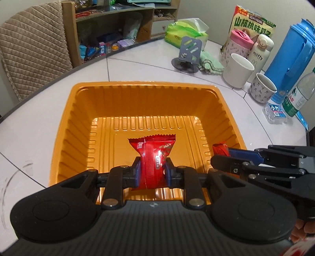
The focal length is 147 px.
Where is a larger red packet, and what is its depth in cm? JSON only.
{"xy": [153, 155], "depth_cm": 14.1}
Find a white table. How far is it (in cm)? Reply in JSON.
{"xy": [138, 70], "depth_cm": 37.5}
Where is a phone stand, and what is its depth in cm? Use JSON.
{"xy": [187, 55], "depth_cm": 36.7}
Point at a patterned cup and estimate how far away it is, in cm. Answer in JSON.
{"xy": [262, 90], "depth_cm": 33.5}
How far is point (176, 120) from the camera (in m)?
0.289
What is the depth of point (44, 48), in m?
0.590
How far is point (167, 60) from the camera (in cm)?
42.8
